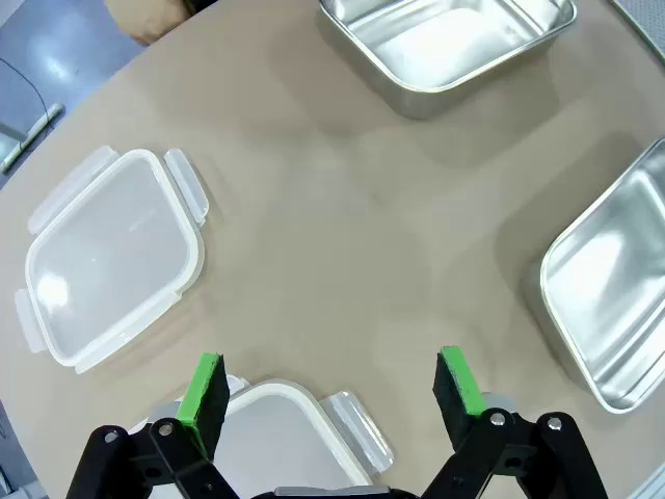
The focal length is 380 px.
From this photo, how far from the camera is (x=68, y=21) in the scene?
1.456 m

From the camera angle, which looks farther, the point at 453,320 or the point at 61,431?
the point at 61,431

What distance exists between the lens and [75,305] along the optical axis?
10.60 inches

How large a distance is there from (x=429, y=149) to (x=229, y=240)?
0.159m

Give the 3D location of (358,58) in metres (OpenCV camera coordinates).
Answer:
(0.019, -0.139, 0.243)

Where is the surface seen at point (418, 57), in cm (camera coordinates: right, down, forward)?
(6.9, -15.8, 26.8)

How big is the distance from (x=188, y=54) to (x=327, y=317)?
0.260m

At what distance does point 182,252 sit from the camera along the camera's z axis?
0.855 ft

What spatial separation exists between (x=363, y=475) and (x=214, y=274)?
0.585ft

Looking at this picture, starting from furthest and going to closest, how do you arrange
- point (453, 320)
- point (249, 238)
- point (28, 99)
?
point (28, 99), point (249, 238), point (453, 320)

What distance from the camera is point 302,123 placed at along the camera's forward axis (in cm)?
27.0

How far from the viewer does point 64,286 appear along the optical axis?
27.3cm

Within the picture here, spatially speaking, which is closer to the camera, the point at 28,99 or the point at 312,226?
the point at 312,226

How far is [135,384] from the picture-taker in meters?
0.261

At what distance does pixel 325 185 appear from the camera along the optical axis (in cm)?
26.2

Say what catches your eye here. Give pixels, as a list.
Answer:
- clear lid (282,442)

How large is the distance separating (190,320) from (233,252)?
6.0cm

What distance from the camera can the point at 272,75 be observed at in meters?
0.278
